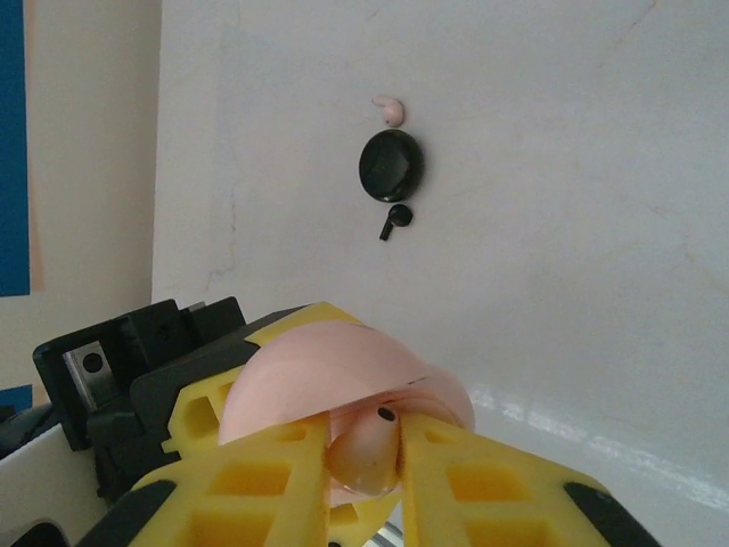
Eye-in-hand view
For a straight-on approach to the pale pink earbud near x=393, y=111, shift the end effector 1.8 cm to the right and 3.4 cm up.
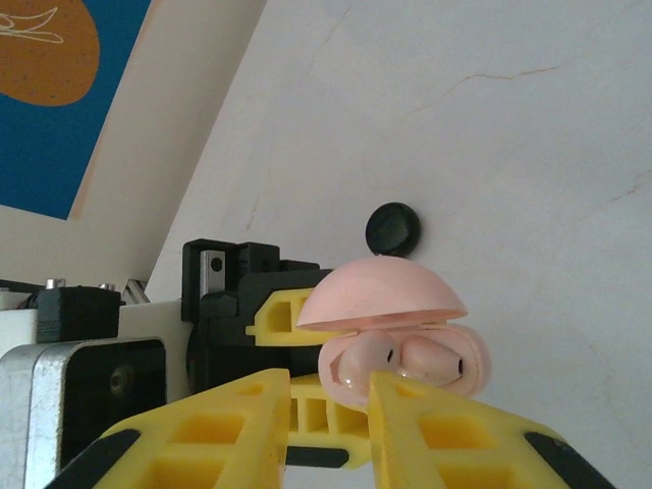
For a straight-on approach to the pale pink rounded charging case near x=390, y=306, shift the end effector 1.4 cm to the right and 1.6 cm up.
